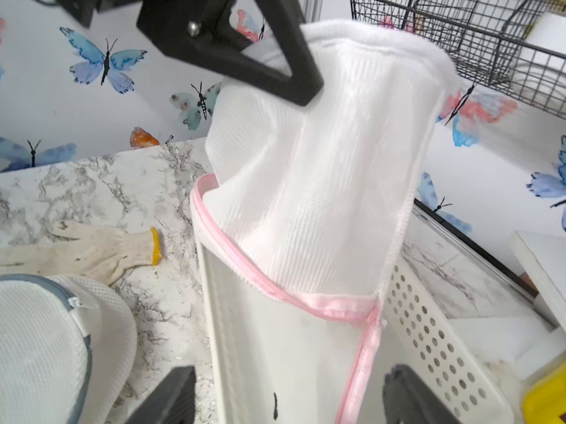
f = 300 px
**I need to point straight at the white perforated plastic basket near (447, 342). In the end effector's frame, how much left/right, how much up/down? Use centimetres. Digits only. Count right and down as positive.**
[+17, +17]

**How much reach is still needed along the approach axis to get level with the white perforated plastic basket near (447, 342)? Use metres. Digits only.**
0.17

